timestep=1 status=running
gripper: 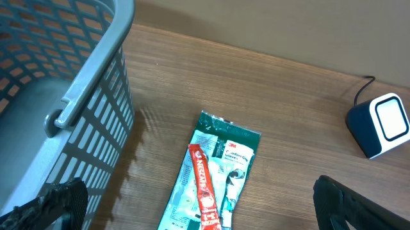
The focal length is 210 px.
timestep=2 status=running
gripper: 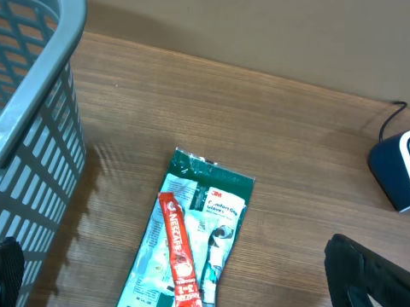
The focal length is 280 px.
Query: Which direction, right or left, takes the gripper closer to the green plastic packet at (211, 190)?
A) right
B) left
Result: A)
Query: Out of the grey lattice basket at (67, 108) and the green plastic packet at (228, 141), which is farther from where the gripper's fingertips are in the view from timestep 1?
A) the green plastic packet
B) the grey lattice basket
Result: A)
